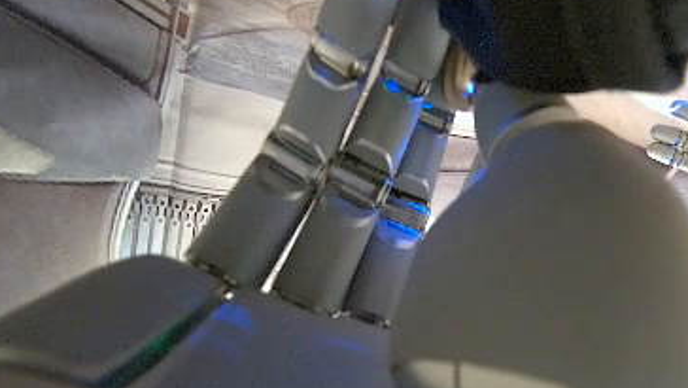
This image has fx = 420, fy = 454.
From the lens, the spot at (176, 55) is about 42.0 centimeters away.
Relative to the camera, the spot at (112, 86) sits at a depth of 42.6 centimeters.
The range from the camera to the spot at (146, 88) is 42.7 centimeters.
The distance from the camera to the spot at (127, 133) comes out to 44.0 centimeters.
